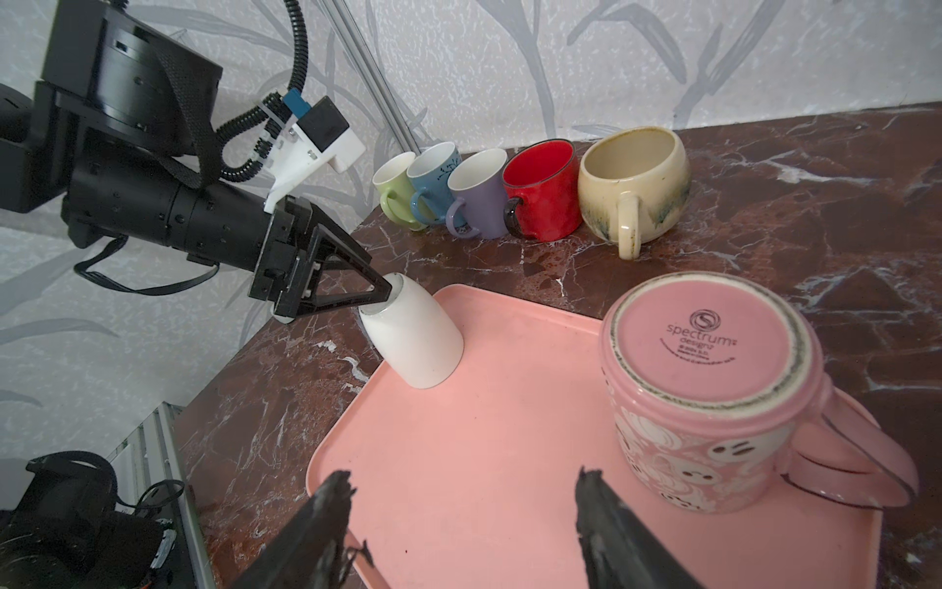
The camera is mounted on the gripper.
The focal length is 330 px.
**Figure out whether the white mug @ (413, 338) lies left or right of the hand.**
Should be left.

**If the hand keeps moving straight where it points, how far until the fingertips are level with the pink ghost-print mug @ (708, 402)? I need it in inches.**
That'd be 1.7 inches.

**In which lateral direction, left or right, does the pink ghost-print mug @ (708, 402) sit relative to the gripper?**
Should be right.

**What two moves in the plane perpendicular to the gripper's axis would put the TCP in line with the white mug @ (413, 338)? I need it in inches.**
It's 1.9 inches to the left and 3.5 inches down.

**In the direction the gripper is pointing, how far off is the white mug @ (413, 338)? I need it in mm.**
That'd be 208 millimeters.

